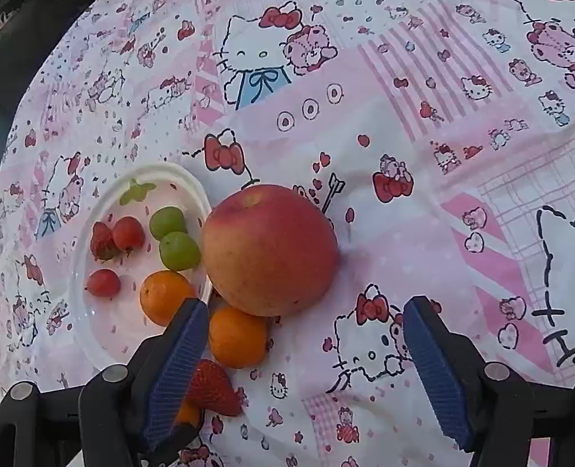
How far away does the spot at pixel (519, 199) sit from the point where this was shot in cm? 16.2 centimetres
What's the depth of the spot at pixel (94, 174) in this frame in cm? 37.4 centimetres
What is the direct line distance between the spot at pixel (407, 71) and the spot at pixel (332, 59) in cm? 6.5 centimetres
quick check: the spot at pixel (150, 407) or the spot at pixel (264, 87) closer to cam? the spot at pixel (150, 407)
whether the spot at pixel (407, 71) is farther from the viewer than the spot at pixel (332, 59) no
